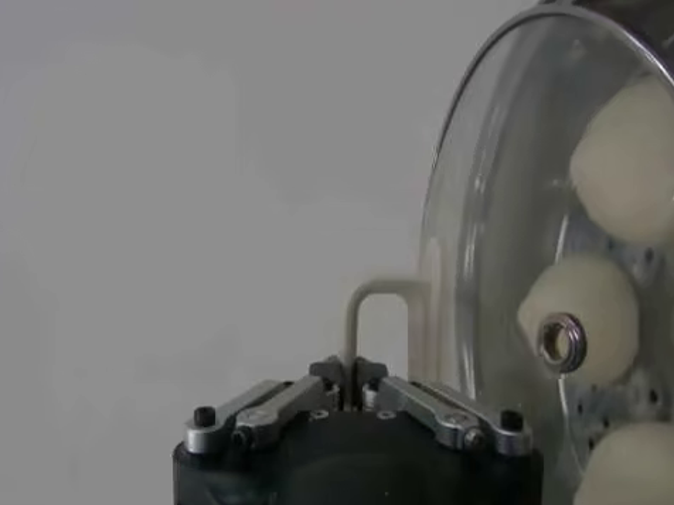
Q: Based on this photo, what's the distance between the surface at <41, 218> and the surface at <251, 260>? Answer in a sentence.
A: distance from the surface at <41, 218> to the surface at <251, 260> is roughly 25.5 cm
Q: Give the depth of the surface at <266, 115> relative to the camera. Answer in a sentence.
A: The camera depth at the surface at <266, 115> is 57.8 cm.
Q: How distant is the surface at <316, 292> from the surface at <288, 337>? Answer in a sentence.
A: The vector from the surface at <288, 337> to the surface at <316, 292> has a length of 6.4 cm.
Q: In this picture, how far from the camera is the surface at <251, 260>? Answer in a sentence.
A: The camera sees the surface at <251, 260> at a depth of 56.1 cm.
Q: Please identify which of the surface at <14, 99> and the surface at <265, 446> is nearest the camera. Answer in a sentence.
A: Of the surface at <14, 99> and the surface at <265, 446>, the camera is closer to the surface at <265, 446>.
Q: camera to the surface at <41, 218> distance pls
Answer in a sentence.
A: The surface at <41, 218> sits 54.0 cm from the camera.
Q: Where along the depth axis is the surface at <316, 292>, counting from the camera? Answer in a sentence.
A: From the lens, the surface at <316, 292> is about 56.5 cm away.
